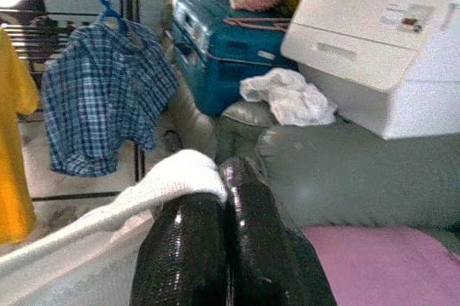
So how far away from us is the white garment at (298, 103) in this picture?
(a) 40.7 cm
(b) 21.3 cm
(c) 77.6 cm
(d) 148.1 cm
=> c
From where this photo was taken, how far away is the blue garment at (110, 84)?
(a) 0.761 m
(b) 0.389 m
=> a
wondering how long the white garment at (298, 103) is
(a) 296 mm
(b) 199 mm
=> b
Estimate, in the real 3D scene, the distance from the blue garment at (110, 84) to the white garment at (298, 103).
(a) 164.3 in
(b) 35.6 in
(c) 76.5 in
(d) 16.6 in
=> d
